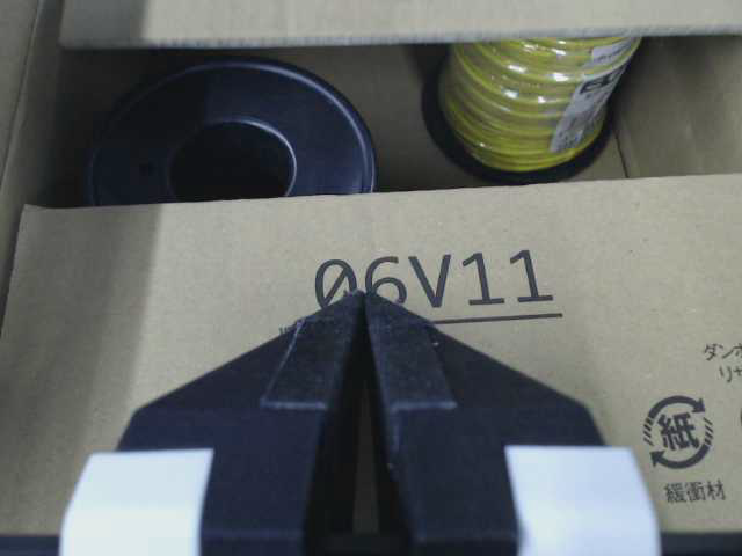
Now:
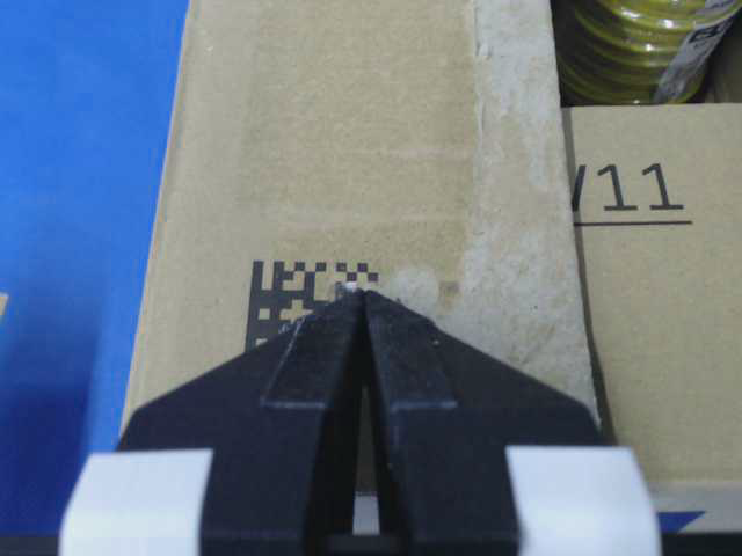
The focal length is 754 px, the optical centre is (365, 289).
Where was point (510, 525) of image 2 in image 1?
on the gripper
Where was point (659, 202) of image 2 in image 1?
[527, 293]
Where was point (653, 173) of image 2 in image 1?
[522, 260]
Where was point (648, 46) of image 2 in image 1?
[539, 99]
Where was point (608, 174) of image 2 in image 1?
[473, 264]
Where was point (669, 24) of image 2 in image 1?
[557, 77]
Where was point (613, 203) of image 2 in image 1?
[479, 296]
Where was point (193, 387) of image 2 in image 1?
on the gripper
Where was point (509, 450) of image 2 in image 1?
on the gripper
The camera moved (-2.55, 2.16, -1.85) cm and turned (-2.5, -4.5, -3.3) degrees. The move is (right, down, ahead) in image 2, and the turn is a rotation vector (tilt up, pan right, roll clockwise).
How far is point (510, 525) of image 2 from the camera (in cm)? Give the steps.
Same point in image 1: it moves with the camera, so can't triangulate
Estimated depth: about 7.9 cm
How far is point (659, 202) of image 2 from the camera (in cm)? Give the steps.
Same point in image 1: (527, 293)
Lens distortion: small
Corrected for the turn = (527, 293) rotated by (2.5, 4.5, 3.3) degrees = (591, 271)
Disparity in y = 271 - 202 = 69 px
Pixels from centre = 271 - 289 = -18 px
Depth = (focal length * move down - pixels from centre * move ahead) / disparity = (754 * 2.16 - (-18) * (-1.85)) / 69 = (1628.64 - 33.3) / 69 = 1595.34 / 69 = 23.1 cm
